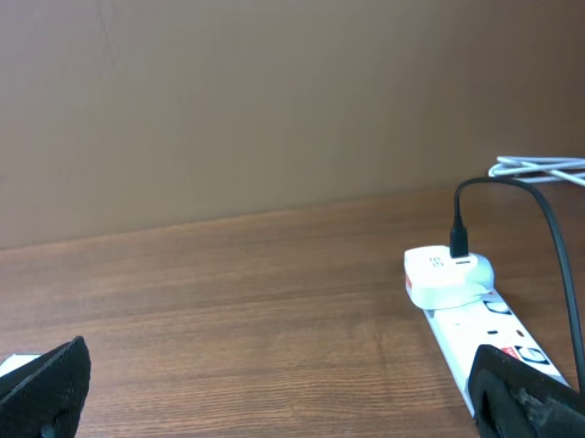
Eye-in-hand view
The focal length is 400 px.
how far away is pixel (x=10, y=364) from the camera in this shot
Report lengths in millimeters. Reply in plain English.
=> From the lens, pixel (x=10, y=364) is about 380 millimeters away.
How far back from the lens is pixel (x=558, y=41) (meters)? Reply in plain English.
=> Pixel (x=558, y=41) sits 0.539 meters from the camera.
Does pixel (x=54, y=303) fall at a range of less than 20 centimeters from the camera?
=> No.
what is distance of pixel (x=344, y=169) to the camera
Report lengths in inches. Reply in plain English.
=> In camera coordinates, pixel (x=344, y=169) has a depth of 24.1 inches.
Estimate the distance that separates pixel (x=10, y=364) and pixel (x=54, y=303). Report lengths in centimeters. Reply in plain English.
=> Measured in 3D, the distance from pixel (x=10, y=364) to pixel (x=54, y=303) is 10.5 centimeters.
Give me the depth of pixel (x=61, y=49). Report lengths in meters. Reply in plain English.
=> Measured from the camera, pixel (x=61, y=49) is 0.523 meters away.
